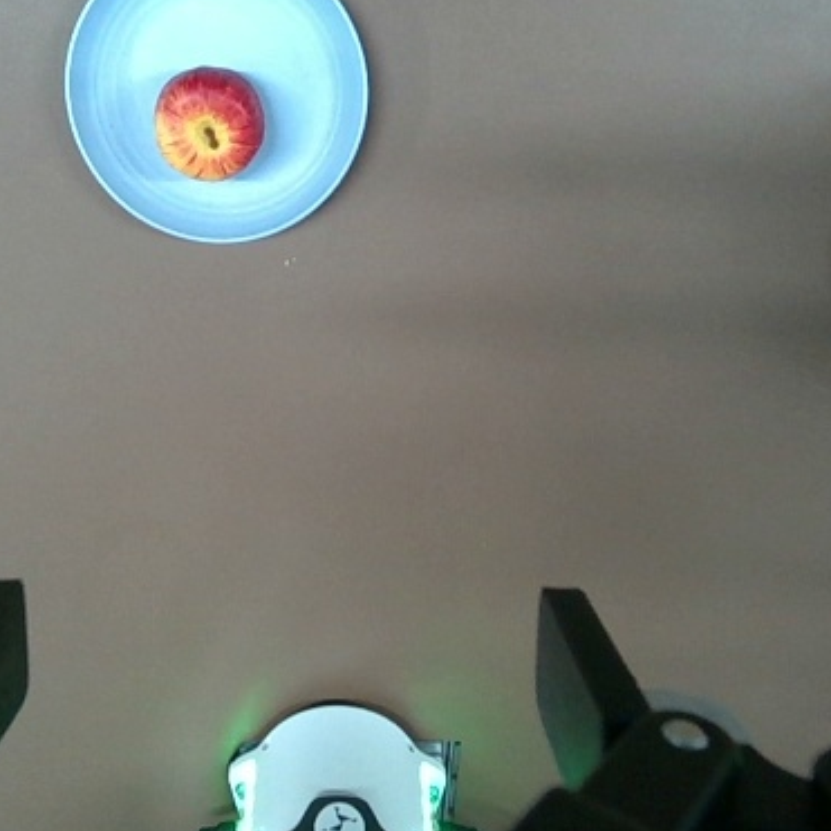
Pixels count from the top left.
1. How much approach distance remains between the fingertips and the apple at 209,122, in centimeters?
38.7cm more.
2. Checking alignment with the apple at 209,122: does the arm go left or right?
Left for the apple at 209,122.
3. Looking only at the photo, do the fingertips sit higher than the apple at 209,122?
No.
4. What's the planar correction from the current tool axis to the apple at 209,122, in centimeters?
It's 7.0cm to the left and 14.5cm up in the gripper's frame.
